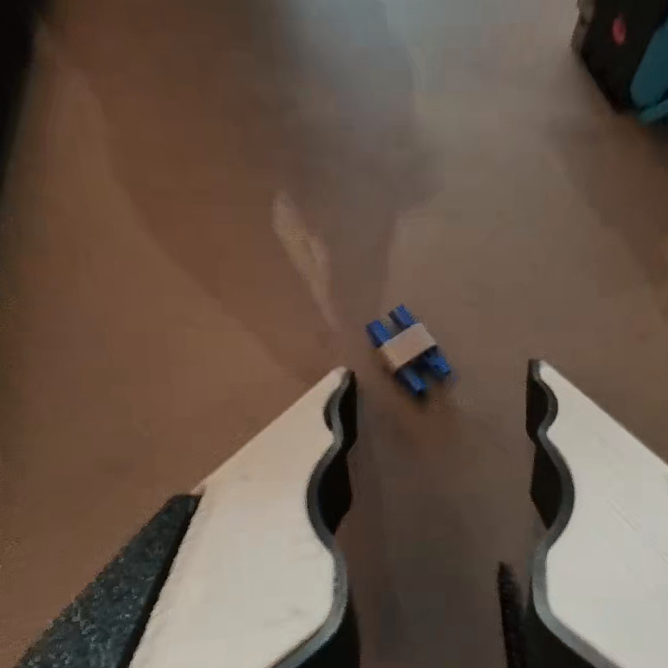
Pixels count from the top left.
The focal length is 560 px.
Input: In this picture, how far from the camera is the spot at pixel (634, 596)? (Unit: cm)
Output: Somewhere near 6 centimeters.
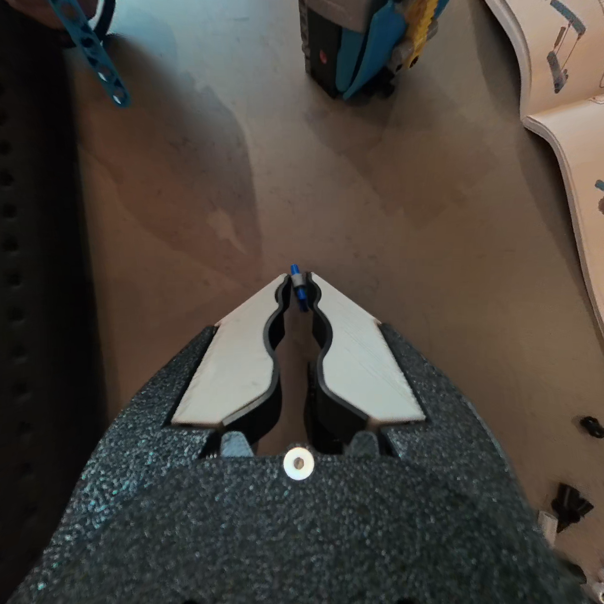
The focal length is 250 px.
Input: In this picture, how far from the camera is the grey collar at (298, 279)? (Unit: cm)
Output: Somewhere near 15 centimeters.
